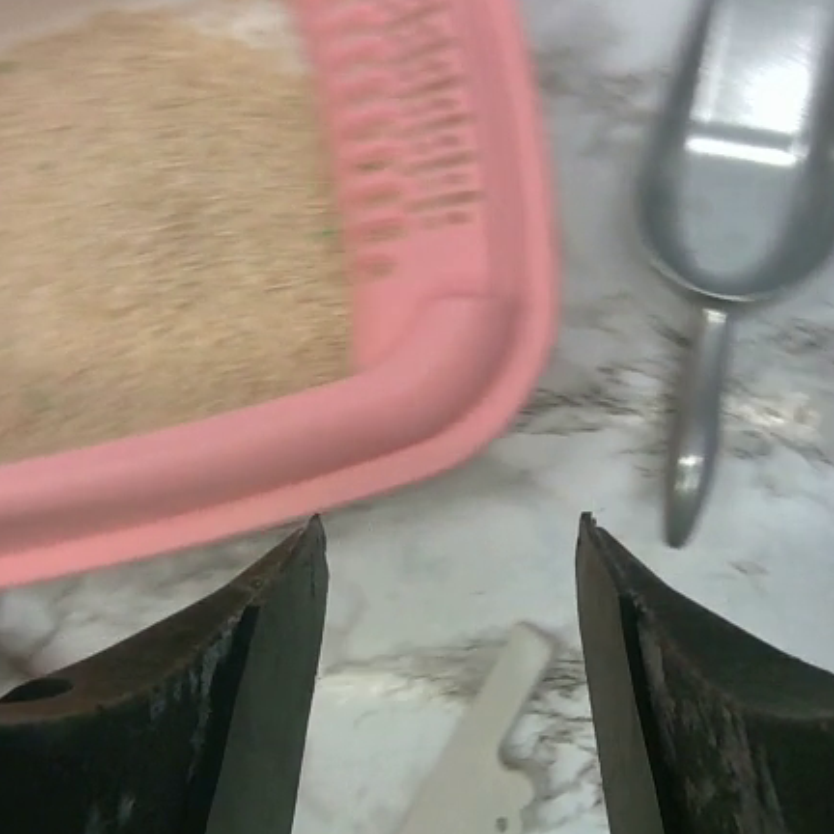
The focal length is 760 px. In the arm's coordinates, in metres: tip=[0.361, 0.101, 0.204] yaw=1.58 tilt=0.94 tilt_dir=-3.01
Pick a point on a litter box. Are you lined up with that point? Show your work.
Litter box: at (419, 56)
Going straight down, the gripper lands at: (537, 509)
Offset right in the image ≈ -0.029 m
Offset up in the image ≈ 0.154 m
Image right, in the arm's axes = (cos(yaw), sin(yaw)) = (cos(1.58), sin(1.58)) = (-0.009, 1.000)
Image up, in the arm's axes = (-sin(yaw), cos(yaw)) = (-1.000, -0.009)
Move = offset right · image right + offset up · image up = -0.029 · (-0.009, 1.000) + 0.154 · (-1.000, -0.009) = (-0.154, -0.030) m
New position = tip + move = (0.361, 0.101) + (-0.154, -0.030) = (0.207, 0.071) m
Distance to move = √((-0.154)² + (-0.030)²) = 0.157 m
Lined up (within 0.02 m)? 0.157 ≥ 0.02, so no
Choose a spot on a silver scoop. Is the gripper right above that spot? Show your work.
Silver scoop: at (750, 168)
Going straight down, the gripper lands at: (537, 509)
Offset right in the image ≈ 0.092 m
Offset up in the image ≈ 0.144 m
Image right, in the arm's axes = (cos(yaw), sin(yaw)) = (cos(1.58), sin(1.58)) = (-0.009, 1.000)
Image up, in the arm's axes = (-sin(yaw), cos(yaw)) = (-1.000, -0.009)
Move = offset right · image right + offset up · image up = 0.092 · (-0.009, 1.000) + 0.144 · (-1.000, -0.009) = (-0.145, 0.091) m
New position = tip + move = (0.361, 0.101) + (-0.145, 0.091) = (0.216, 0.192) m
Distance to move = √((-0.145)² + 0.091²) = 0.171 m
Lined up (within 0.02 m)? 0.171 ≥ 0.02, so no
